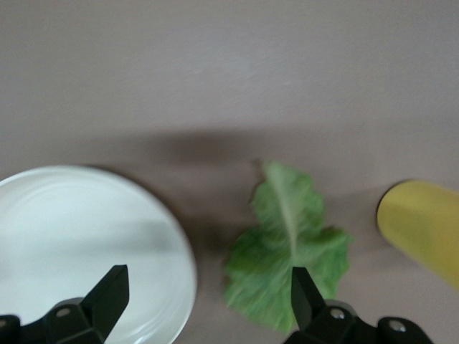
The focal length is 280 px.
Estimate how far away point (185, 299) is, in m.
0.244
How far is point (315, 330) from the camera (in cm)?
9.5
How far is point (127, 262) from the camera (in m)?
0.249
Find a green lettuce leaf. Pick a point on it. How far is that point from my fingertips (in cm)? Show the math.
Where the fingertips would meet: at (213, 274), depth: about 16.4 cm
Green lettuce leaf: at (289, 238), depth: about 23.9 cm
Forward = object depth - fingertip depth = 23.9 - 16.4 = 7.5 cm
Right of the fingertips: about 6.1 cm
Down from the fingertips: about -0.4 cm
Straight-line distance = sqrt(forward^2 + right^2 + down^2) = sqrt(7.5^2 + 6.1^2 + (-0.4)^2) = 9.7 cm
